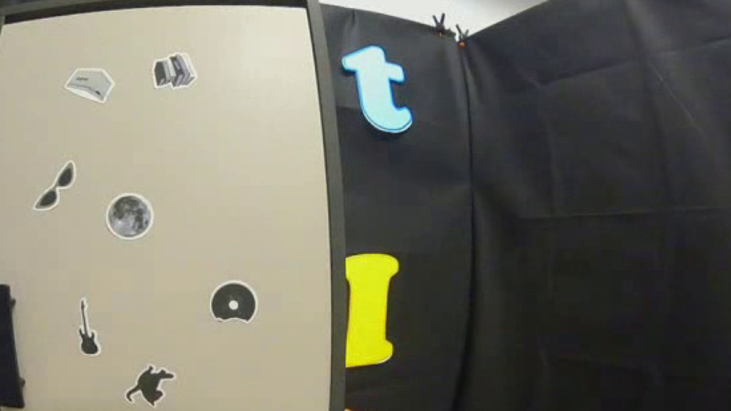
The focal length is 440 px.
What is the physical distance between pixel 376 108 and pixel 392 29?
0.309 meters

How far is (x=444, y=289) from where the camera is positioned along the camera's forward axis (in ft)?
3.492

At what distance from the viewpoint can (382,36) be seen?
1088mm

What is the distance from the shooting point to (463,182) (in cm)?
114.7

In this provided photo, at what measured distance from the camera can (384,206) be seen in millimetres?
1003

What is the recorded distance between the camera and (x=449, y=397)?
1069 mm

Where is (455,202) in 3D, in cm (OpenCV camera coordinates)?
(23.9, -0.9, 110.8)

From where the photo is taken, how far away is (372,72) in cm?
102.4

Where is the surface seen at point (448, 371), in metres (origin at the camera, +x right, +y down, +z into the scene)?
(0.253, 0.489, 1.064)

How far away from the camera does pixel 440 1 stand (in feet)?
4.308

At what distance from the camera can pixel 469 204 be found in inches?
44.85

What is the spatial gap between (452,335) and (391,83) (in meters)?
0.744

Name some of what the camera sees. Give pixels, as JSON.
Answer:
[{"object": "tall beige cabinet door", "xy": [165, 270]}]
